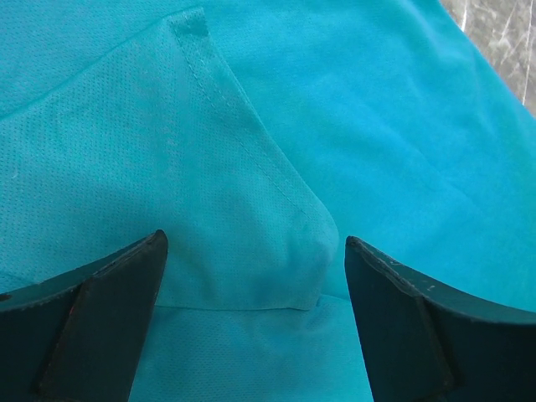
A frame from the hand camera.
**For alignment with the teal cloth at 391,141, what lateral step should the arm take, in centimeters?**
To line the gripper up with the teal cloth at 391,141, it needs to move 8.8 cm right.

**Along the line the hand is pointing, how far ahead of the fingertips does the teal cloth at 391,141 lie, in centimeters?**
The approach-axis offset between the TCP and the teal cloth at 391,141 is 9.1 cm.

